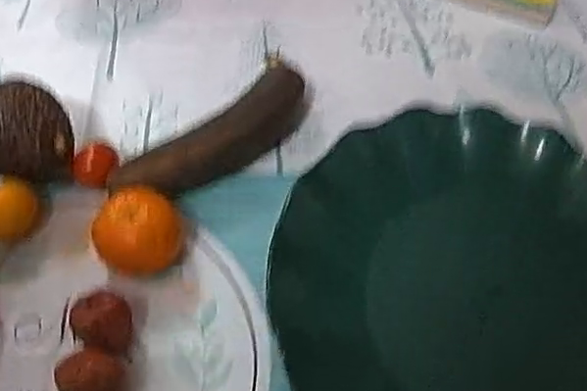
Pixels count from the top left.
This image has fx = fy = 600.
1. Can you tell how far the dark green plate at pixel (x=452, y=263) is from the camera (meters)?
0.307 meters from the camera.
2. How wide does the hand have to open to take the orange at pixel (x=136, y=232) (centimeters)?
Maybe 4.5 centimeters.
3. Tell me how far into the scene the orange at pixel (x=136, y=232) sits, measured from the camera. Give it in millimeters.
About 289 millimeters.
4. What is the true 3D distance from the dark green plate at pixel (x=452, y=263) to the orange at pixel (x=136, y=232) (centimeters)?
~16.5 centimeters
